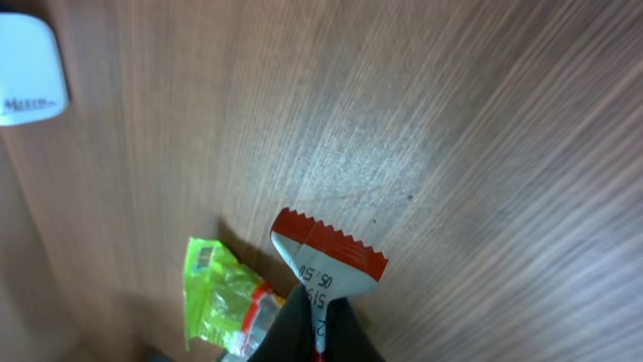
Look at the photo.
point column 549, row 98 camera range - 13.2 cm.
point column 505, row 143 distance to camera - 14.7 cm.
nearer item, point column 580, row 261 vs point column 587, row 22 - Point column 587, row 22.
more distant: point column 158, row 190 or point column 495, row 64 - Point column 158, row 190.
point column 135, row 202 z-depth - 33.4 cm.
